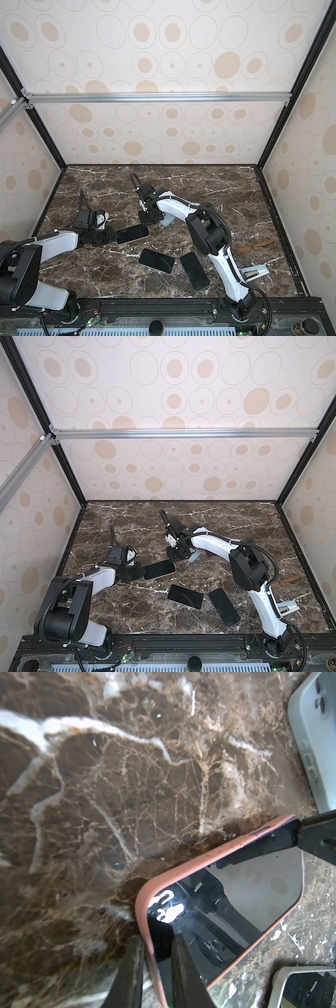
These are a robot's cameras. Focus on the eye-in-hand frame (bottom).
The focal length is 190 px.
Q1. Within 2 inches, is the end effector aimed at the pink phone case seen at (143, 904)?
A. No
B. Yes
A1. B

